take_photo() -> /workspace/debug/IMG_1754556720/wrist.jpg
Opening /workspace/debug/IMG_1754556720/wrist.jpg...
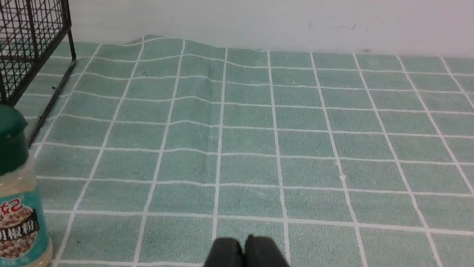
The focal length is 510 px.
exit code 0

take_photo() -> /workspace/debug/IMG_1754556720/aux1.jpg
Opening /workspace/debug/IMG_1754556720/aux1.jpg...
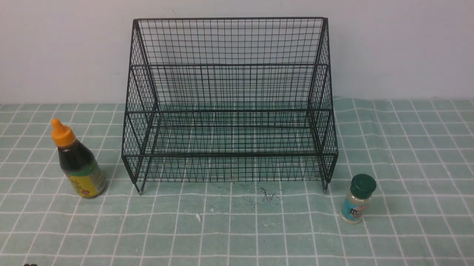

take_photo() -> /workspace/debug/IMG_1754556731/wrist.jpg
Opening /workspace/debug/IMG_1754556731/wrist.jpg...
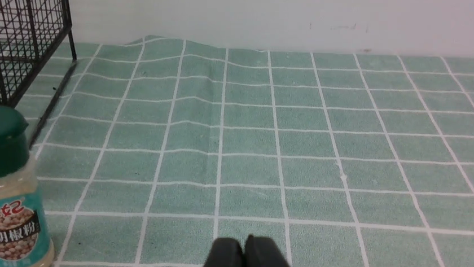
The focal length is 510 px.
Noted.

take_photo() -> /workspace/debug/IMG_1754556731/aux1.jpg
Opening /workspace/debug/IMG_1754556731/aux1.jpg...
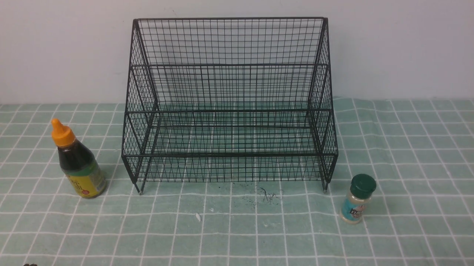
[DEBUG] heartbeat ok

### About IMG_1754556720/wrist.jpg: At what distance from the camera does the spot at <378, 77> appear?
approx. 0.548 metres

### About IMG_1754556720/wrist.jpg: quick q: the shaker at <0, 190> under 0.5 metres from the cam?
yep

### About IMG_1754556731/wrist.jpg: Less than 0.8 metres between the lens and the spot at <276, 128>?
yep

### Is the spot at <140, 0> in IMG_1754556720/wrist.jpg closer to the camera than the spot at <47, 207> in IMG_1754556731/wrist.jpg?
nope

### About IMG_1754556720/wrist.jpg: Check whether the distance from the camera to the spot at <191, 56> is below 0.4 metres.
nope

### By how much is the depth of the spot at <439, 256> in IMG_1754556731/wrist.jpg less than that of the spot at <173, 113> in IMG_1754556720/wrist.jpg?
0.129 metres

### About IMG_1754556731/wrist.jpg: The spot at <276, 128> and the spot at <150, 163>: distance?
approx. 0.120 metres

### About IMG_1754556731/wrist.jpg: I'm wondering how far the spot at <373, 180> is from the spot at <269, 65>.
approx. 0.206 metres

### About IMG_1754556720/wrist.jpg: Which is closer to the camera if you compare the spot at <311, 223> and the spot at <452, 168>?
the spot at <311, 223>

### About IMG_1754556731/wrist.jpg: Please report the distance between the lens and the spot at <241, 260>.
approx. 0.102 metres

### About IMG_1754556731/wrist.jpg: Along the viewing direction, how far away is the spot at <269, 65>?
approx. 0.559 metres

